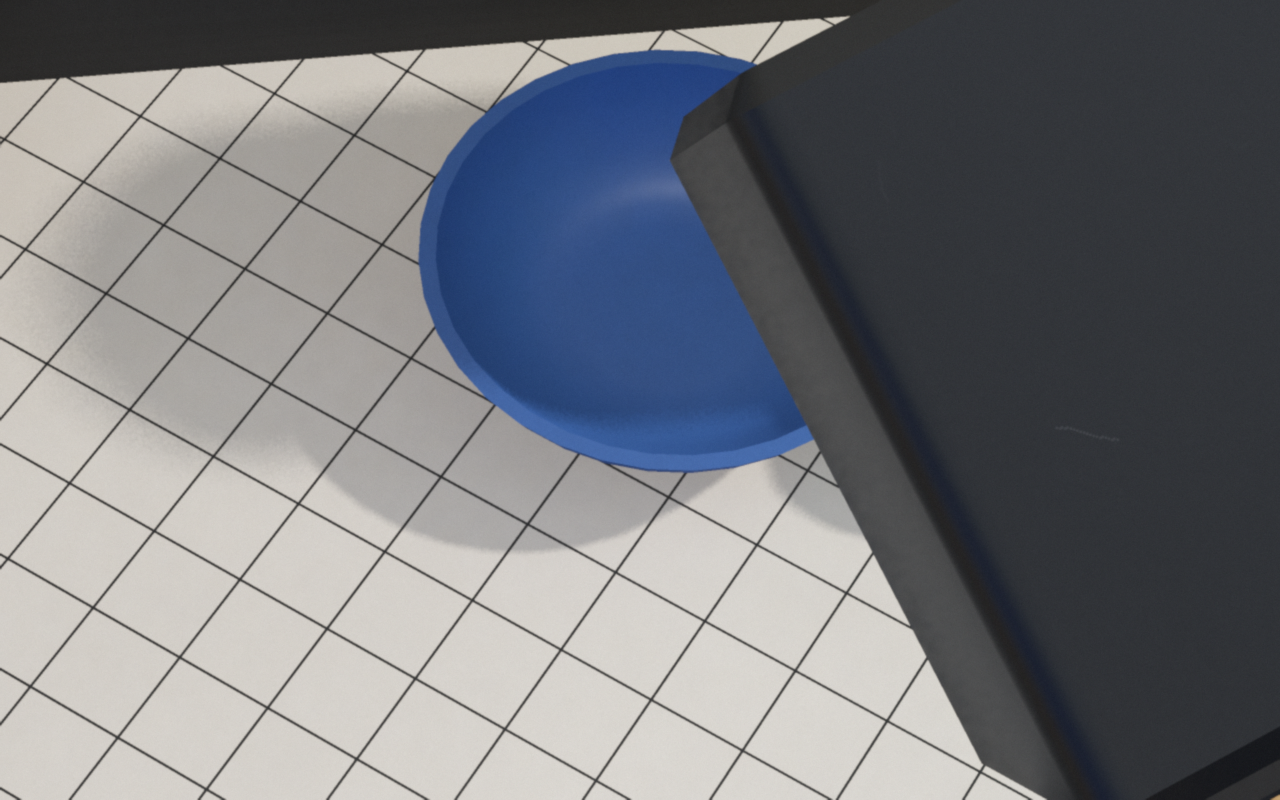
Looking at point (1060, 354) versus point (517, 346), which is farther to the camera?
point (517, 346)

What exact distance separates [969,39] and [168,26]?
416mm

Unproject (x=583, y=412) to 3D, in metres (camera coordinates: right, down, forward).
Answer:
(-0.010, 0.002, 0.611)

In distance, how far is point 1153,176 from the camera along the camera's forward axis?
244 mm

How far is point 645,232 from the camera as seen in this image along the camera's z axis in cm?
63.4

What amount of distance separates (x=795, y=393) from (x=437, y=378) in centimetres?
34.3

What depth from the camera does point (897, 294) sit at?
0.795 feet

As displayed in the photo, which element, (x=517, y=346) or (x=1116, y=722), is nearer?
(x=1116, y=722)

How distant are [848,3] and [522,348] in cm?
10.0

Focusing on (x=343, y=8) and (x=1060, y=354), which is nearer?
(x=1060, y=354)

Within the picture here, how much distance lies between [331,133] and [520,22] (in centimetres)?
4.1

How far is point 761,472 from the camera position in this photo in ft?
2.009

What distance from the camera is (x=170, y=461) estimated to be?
23.96 inches

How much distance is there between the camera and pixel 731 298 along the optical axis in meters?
0.627

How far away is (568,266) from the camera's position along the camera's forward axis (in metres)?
0.629

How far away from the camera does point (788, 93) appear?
0.242 meters

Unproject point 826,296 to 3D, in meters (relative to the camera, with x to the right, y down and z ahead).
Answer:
(0.013, -0.007, 0.244)

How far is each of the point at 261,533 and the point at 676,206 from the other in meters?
0.098

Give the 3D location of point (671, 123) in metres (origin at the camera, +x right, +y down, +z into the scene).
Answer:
(0.006, -0.050, 0.637)

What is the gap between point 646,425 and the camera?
2.004 feet

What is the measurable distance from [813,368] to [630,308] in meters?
0.362
